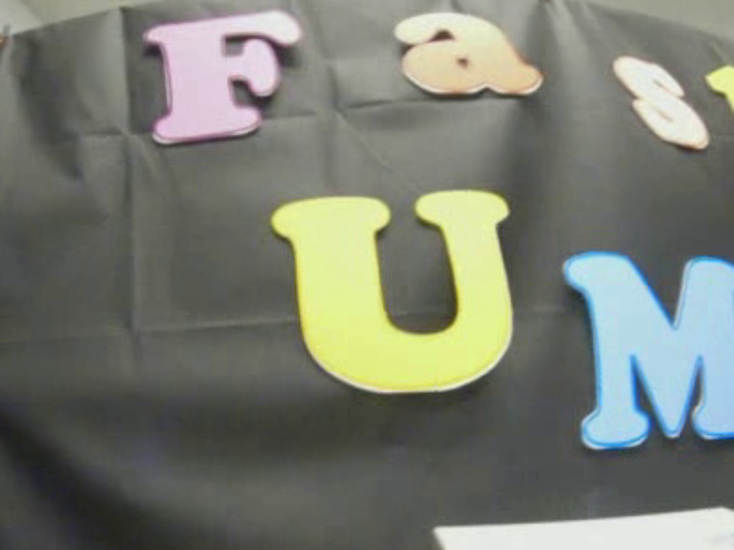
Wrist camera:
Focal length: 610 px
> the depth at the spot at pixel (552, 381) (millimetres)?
852 mm
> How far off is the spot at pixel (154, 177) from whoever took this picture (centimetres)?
95.5 cm
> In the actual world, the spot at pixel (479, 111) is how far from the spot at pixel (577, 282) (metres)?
0.381 m
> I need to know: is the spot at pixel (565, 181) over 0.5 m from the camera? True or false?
true
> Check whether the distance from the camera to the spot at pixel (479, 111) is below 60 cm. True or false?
false
